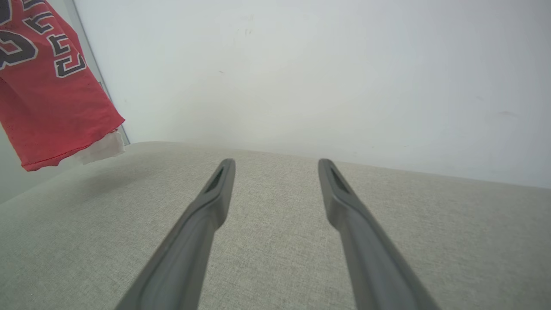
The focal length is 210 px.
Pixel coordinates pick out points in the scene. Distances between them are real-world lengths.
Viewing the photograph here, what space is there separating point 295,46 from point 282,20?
2.50 inches

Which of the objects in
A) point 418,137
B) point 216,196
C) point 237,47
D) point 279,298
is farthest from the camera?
point 237,47

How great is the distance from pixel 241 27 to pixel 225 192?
54.3 centimetres

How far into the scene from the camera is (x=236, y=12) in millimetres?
504

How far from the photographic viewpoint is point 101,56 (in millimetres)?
776

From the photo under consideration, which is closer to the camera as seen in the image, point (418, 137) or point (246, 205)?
point (246, 205)

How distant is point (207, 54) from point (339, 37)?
361mm

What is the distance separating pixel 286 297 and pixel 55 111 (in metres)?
0.377

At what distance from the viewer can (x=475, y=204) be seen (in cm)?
26.2

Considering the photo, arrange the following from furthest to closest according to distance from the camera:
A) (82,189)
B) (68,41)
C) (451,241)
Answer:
(82,189) > (68,41) > (451,241)

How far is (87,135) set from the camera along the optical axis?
0.998 feet

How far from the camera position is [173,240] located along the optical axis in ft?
0.213

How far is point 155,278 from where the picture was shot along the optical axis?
54 mm

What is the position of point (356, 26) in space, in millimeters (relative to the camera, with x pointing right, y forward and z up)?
(165, 418, 256)

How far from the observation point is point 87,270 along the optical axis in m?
0.221

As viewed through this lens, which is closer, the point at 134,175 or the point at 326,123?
the point at 134,175

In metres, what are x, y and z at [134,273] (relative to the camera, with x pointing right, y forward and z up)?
(-0.148, 0.213, -0.126)

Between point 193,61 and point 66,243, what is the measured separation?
0.527 meters

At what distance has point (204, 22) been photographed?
549mm

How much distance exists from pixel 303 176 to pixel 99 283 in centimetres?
28.6

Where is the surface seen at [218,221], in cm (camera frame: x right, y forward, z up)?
(-2.3, 8.4, -2.7)

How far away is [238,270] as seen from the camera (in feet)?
0.677

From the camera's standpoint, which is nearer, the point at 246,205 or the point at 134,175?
the point at 246,205
